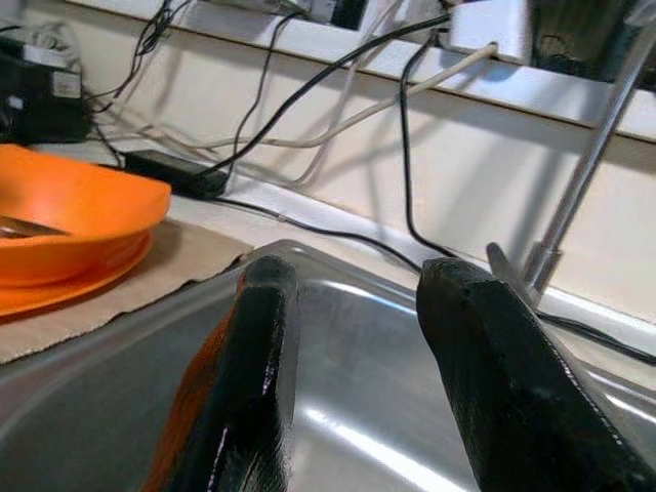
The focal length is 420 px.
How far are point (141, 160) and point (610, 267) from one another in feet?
1.93

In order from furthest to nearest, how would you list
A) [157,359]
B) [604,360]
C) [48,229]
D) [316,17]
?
[316,17] > [604,360] > [48,229] > [157,359]

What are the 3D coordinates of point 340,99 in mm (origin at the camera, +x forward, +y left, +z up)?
(492, -16, 167)

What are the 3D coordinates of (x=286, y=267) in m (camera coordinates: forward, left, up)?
(0.092, 0.009, -0.006)

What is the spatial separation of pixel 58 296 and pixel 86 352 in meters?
0.05

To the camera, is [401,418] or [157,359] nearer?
[157,359]

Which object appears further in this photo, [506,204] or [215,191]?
[215,191]

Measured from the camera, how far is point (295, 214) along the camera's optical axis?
0.55 meters

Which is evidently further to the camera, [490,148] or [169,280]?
[490,148]

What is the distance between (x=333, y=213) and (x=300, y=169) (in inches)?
2.92

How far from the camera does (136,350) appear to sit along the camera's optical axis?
11.07 inches

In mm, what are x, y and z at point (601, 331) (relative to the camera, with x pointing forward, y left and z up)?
(420, -283, -96)

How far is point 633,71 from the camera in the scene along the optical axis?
0.32 meters

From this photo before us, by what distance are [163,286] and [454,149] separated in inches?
13.02

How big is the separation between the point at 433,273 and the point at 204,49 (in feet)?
1.92

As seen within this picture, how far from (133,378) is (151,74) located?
1.654 feet

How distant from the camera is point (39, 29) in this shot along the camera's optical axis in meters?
0.69

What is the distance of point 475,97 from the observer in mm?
421

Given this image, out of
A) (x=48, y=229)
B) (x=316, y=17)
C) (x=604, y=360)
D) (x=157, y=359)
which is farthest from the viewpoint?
(x=316, y=17)

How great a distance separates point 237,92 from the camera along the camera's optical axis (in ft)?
1.84

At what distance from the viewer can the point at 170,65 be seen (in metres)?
0.61

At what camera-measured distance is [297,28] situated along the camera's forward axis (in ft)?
1.55

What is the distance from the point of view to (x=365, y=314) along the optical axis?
42.2 cm
